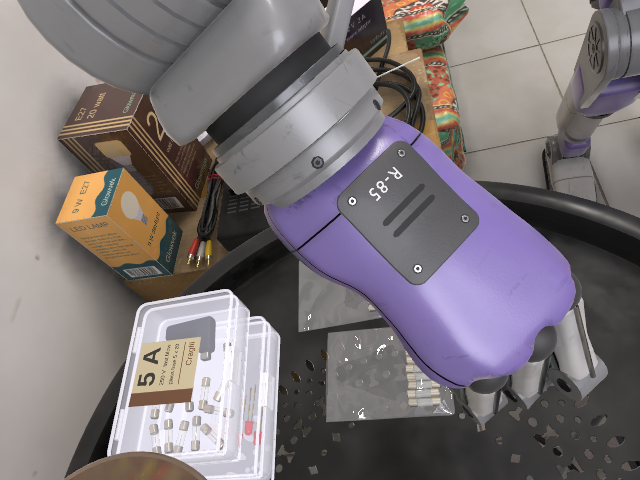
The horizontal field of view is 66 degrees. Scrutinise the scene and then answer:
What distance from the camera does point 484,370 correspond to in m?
0.161

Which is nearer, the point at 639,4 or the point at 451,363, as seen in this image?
the point at 451,363

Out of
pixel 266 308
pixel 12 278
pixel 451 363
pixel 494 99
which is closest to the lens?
pixel 451 363

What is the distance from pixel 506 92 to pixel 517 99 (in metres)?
0.036

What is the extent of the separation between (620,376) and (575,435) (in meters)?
0.283

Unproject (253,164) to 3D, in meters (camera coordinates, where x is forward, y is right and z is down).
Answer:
(0.155, -0.021, -0.024)

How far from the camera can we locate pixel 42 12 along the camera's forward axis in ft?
0.476

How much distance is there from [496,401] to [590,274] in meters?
0.179

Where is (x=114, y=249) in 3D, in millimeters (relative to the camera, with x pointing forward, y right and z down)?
(553, -231, 11)

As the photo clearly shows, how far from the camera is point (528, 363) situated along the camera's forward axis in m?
0.175

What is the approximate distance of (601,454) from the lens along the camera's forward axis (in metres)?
0.266

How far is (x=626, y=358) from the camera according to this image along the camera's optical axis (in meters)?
0.288

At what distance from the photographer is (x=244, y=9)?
0.461 ft

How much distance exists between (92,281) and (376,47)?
0.635 meters

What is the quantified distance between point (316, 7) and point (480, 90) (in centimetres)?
115.6

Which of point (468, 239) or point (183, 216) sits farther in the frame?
point (183, 216)

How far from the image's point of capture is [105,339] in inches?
22.90

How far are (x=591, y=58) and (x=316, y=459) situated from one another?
0.572 metres

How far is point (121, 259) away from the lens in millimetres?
571

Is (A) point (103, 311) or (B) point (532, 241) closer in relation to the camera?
(B) point (532, 241)

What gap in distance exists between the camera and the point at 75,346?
1.755 ft

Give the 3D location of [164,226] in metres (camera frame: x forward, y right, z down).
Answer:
(0.594, -0.187, -0.016)

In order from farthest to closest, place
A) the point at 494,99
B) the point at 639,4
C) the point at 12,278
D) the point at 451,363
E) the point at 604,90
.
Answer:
the point at 494,99 > the point at 604,90 > the point at 639,4 > the point at 12,278 > the point at 451,363
